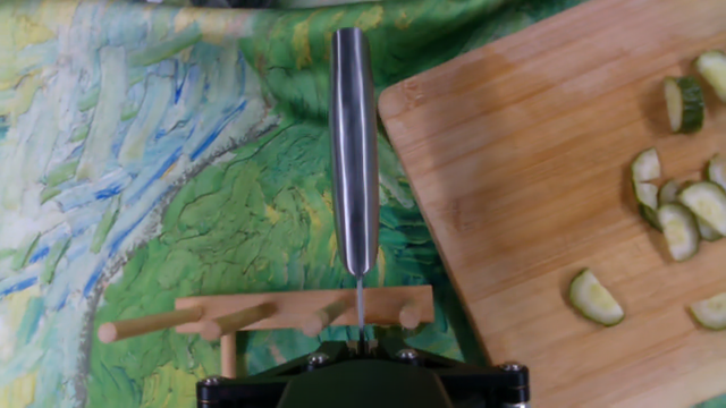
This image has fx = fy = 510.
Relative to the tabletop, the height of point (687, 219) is two centimetres.
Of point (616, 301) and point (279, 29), point (616, 301) is lower.
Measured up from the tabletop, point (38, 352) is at zero centimetres.
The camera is thirty-two centimetres above the tabletop.
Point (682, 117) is two centimetres above the tabletop.
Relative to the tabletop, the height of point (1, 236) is zero centimetres.
